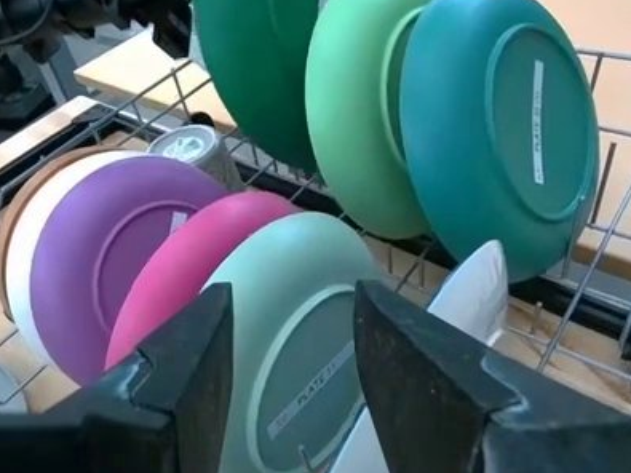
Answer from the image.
In this image, the depth of the spot at pixel (400, 462) is roughly 0.087 metres.
Comparing how far the spot at pixel (270, 278) and the spot at pixel (45, 75) are from the camera, the farther is the spot at pixel (45, 75).
When the spot at pixel (21, 39) and the spot at pixel (566, 29) are compared by camera distance, the farther is the spot at pixel (566, 29).
